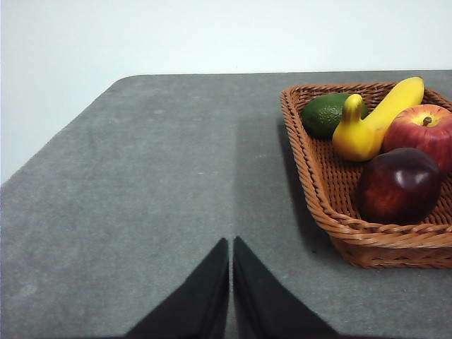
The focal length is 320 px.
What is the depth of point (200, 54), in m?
0.687
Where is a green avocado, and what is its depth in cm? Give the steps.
Position in the image: (326, 115)
Endpoints: (312, 135), (330, 93)
Apparent span = √((330 - 312)² + (135 - 93)²) = 46 px
Real span ≈ 5.6 cm
Distance = focal length · real span / apparent span = 320 · 5.6 / 46 = 39.0 cm
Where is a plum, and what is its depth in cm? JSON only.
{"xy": [399, 185], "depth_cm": 24.8}
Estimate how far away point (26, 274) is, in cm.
25.7
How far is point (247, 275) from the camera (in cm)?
9.2
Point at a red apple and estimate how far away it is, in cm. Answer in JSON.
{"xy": [421, 128], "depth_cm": 29.8}
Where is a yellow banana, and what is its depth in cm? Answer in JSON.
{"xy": [374, 123], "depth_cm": 34.2}
